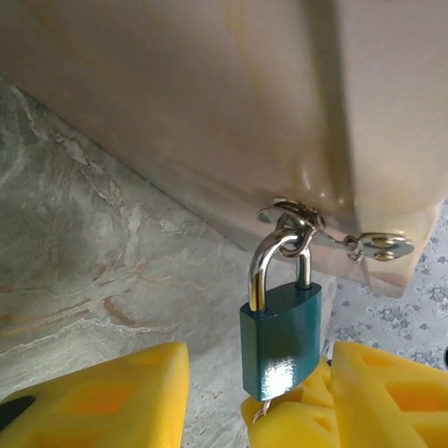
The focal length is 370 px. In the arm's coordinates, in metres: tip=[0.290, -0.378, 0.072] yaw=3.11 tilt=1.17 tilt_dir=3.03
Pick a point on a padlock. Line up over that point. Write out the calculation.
Padlock: at (280, 317)
Going straight down, the gripper lands at: (255, 360)
Offset right in the image ~ 0.007 m
Offset up in the image ~ 0.011 m
Image right, in the arm's axes = (cos(yaw), sin(yaw)) = (cos(3.11), sin(3.11)) = (-1.000, 0.032)
Image up, in the arm's axes = (-sin(yaw), cos(yaw)) = (-0.032, -1.000)
Move = offset right * image right + offset up * image up = 0.007 * (-1.000, 0.032) + 0.011 * (-0.032, -1.000) = (-0.007, -0.011) m
Target = tip + move = (0.290, -0.378) + (-0.007, -0.011) = (0.283, -0.389) m
Distance to move = sqrt((-0.007)**2 + (-0.011)**2) = 0.013 m
Lined up to begin with (within 0.02 m)? 0.013 < 0.02, so yes
